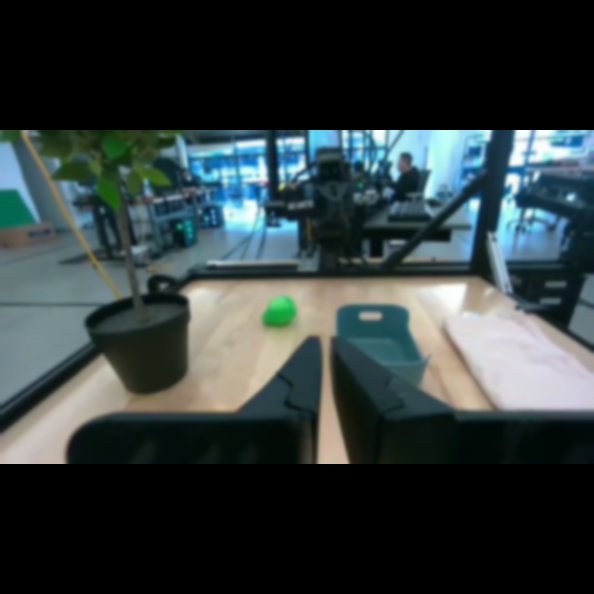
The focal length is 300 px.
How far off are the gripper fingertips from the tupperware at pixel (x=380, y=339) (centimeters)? It's 36.0 cm.
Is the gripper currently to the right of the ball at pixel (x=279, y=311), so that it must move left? yes
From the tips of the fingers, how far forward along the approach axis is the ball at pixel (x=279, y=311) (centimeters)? 37.4 cm.
